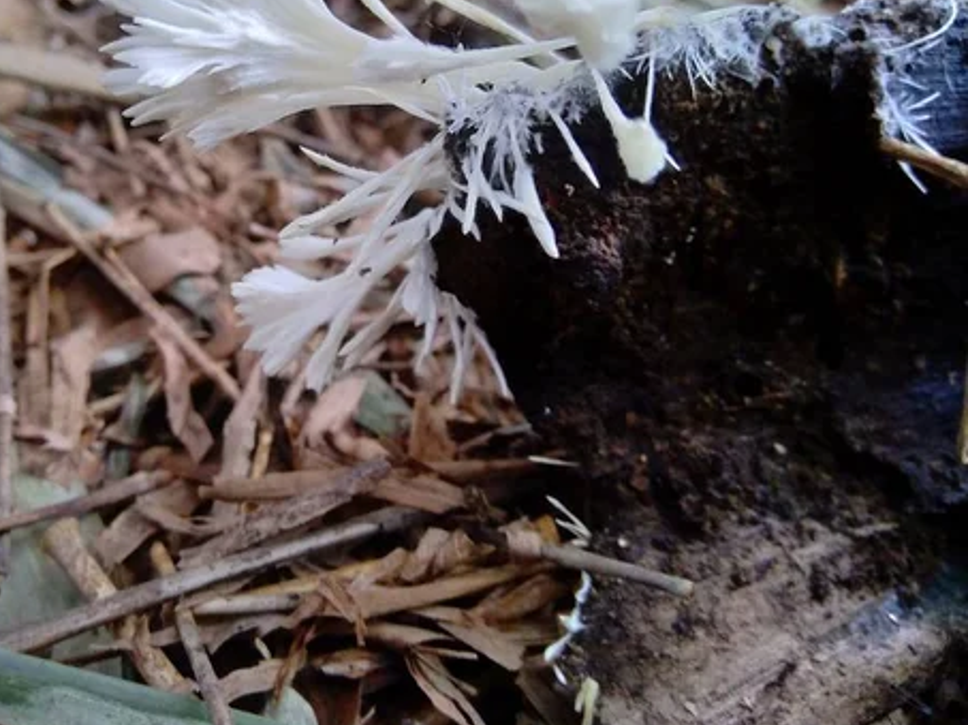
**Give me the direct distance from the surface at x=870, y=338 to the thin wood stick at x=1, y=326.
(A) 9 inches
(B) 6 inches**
B

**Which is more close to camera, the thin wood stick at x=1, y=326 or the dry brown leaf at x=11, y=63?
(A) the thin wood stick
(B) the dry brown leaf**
A

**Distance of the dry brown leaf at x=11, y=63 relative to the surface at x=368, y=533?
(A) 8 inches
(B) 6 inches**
B

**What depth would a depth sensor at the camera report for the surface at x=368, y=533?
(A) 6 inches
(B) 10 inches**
B

